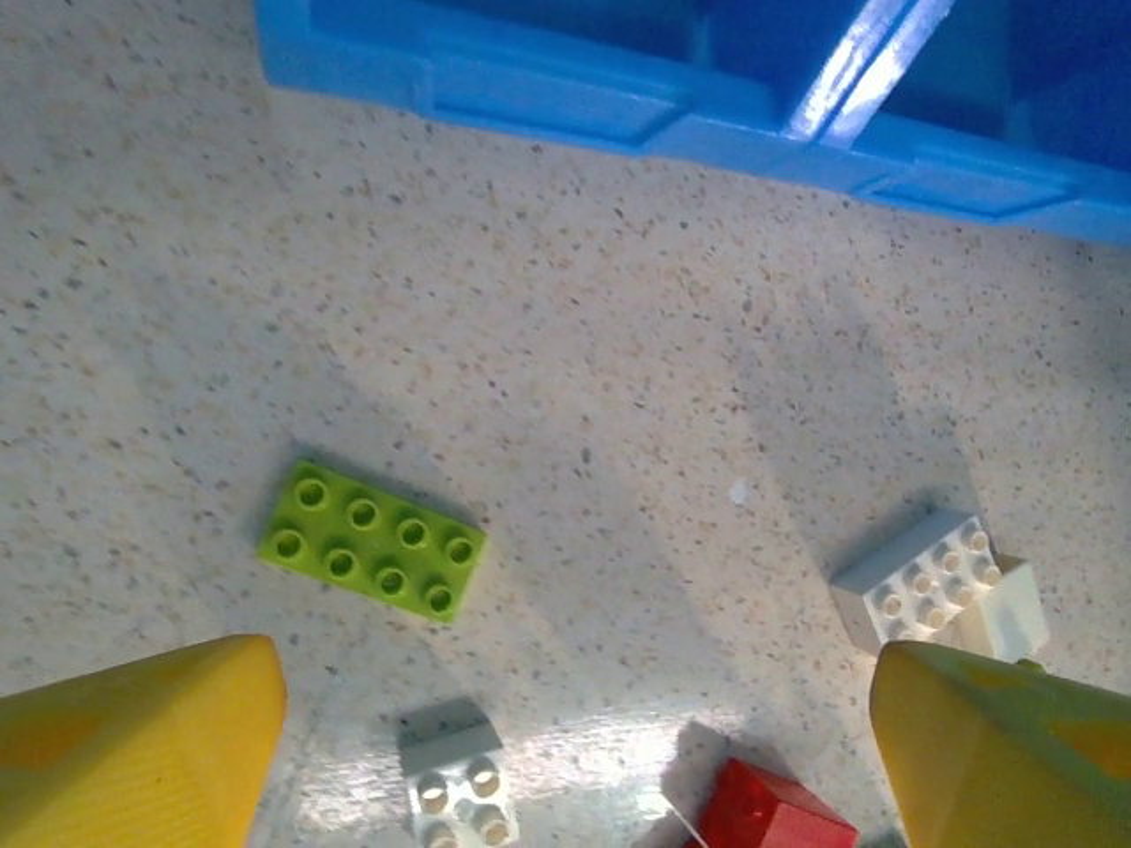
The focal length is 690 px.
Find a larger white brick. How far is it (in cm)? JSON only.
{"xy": [928, 583], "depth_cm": 26.3}
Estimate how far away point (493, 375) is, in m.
0.231
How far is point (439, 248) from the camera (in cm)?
22.4
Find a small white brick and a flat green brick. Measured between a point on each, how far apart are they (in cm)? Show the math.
Small white brick: pixel (456, 778), depth: about 21.0 cm
Flat green brick: pixel (371, 541), depth: about 20.9 cm
Gap across the image: about 7.7 cm
Depth gap = 21.0 - 20.9 = 0.1 cm
Total distance = sqrt(gap across the image^2 + depth gap^2) = sqrt(7.7^2 + 0.1^2) = 7.7 cm
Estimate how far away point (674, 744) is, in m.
0.255
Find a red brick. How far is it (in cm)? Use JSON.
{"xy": [764, 810], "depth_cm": 23.7}
